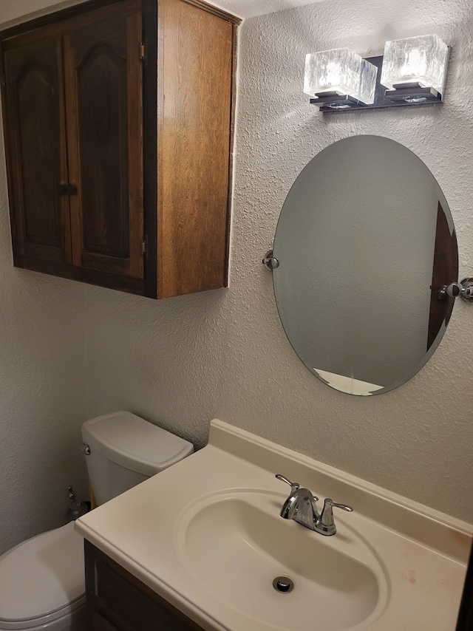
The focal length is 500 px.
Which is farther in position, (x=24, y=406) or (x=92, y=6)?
(x=24, y=406)

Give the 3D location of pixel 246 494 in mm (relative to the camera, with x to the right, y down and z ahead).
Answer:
(27, 477, 1328)

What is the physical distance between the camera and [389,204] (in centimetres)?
113

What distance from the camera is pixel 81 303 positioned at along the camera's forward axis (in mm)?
1935

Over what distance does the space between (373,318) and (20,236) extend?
1.15 metres

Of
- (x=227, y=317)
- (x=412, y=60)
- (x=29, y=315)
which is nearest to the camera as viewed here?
(x=412, y=60)

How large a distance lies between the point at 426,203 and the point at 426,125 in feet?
0.52

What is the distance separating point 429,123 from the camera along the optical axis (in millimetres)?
1046

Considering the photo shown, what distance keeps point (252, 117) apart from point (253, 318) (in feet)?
1.78

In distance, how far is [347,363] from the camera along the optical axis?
124 cm

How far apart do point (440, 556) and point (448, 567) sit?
0.03 meters

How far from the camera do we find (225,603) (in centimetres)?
97

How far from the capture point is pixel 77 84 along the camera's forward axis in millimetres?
1296

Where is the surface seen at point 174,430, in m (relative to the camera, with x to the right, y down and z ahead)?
(-0.21, 0.39, 1.69)

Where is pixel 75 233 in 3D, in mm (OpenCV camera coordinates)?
(-453, -229, 1400)

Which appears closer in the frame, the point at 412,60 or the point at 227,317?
the point at 412,60

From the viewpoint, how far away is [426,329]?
1.10 metres

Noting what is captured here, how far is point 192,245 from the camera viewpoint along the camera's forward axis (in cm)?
131

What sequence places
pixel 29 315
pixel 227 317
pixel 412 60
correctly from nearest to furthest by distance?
pixel 412 60 → pixel 227 317 → pixel 29 315

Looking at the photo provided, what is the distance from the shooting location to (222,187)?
1.37 m

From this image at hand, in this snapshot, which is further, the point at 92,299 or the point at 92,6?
the point at 92,299

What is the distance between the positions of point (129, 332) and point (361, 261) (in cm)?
93

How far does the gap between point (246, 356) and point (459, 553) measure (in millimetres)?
707
